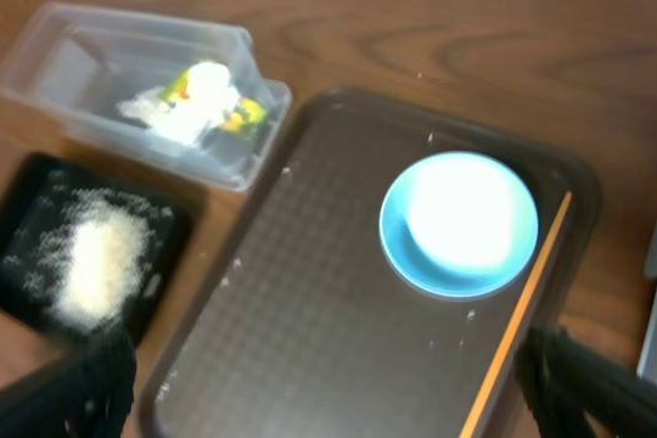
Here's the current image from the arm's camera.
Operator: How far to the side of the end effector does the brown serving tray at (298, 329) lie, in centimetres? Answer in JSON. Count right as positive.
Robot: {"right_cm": -2.2}
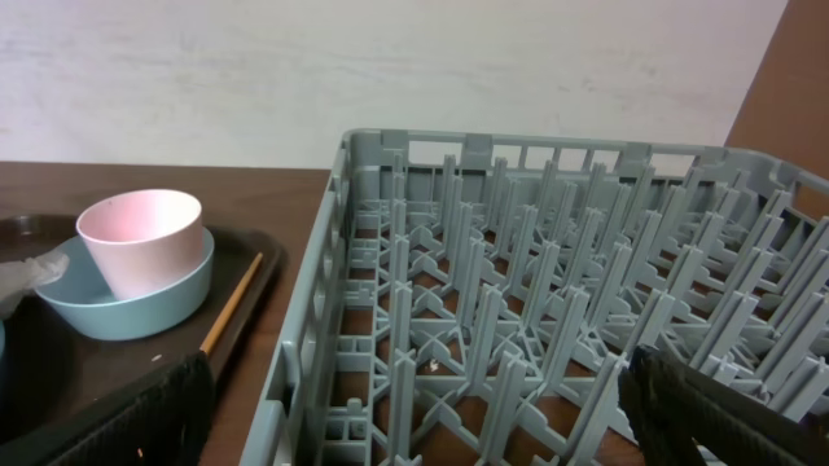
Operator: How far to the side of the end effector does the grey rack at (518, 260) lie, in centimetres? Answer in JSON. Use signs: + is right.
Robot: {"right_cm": 9.1}
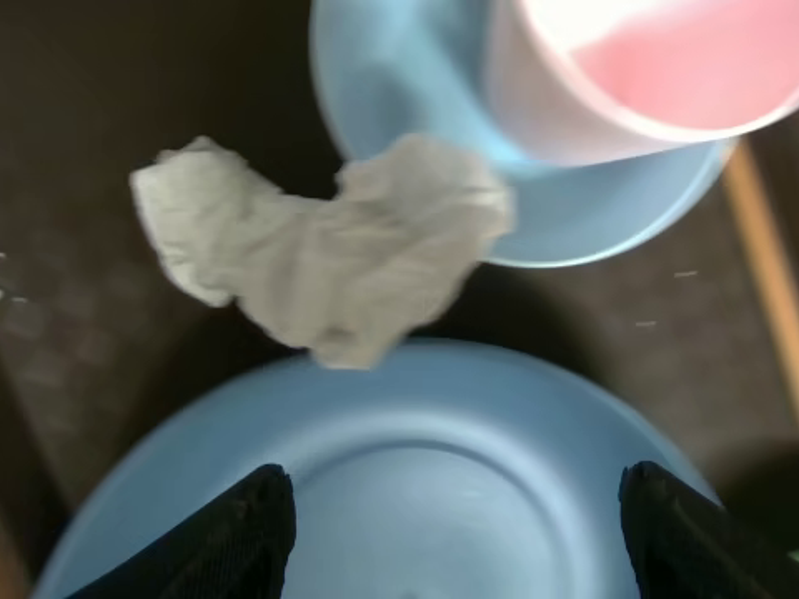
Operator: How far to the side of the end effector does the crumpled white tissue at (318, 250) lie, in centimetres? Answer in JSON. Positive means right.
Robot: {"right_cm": -3.4}
